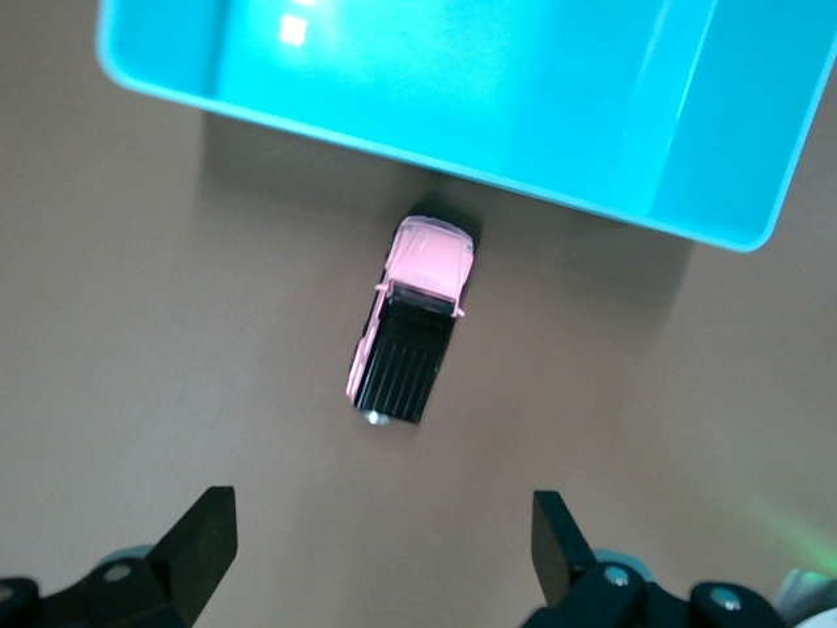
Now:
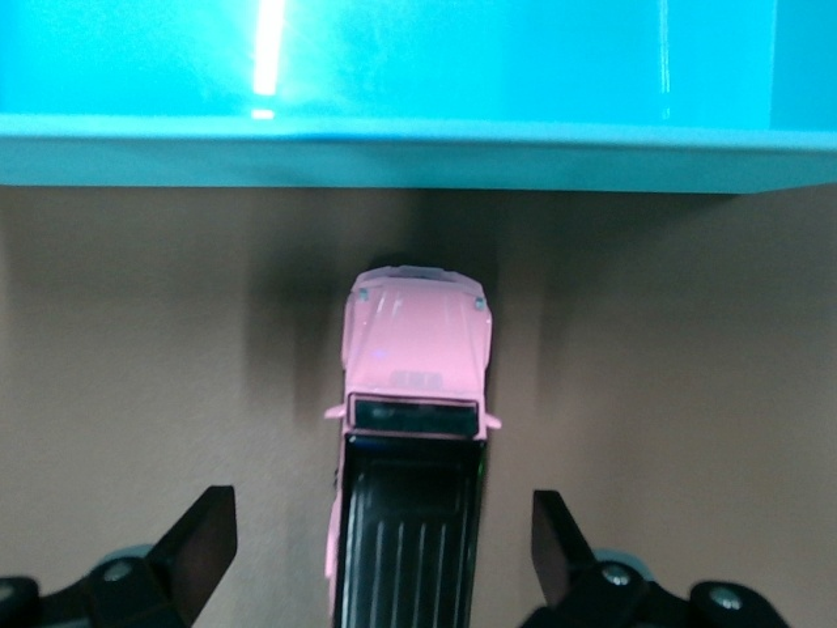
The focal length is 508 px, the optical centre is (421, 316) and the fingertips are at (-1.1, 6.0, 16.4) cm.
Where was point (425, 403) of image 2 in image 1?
[428, 294]
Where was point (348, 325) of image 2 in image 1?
[396, 243]
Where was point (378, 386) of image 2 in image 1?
[406, 279]
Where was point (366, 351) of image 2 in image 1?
[403, 259]
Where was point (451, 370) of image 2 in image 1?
[445, 281]
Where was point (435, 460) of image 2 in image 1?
[429, 320]
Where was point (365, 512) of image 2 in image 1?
[388, 336]
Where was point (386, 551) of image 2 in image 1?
[394, 359]
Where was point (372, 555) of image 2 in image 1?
[386, 359]
